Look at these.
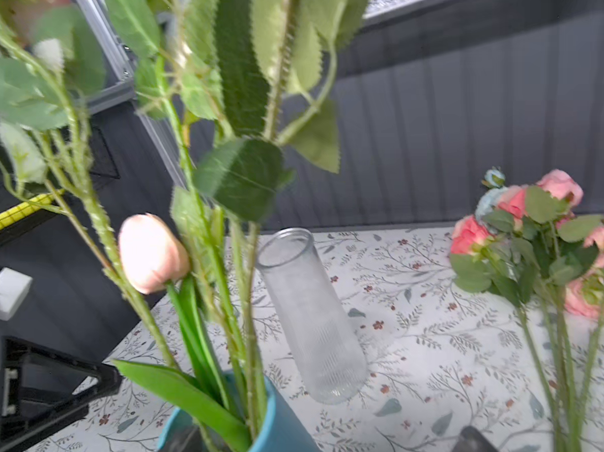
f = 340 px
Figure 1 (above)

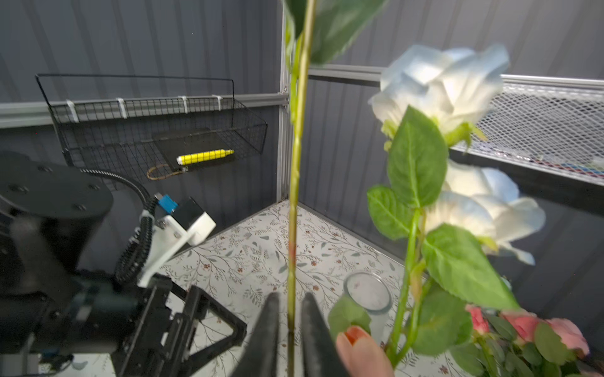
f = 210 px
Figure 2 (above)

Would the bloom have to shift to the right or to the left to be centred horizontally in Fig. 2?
left
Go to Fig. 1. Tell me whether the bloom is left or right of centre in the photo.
left
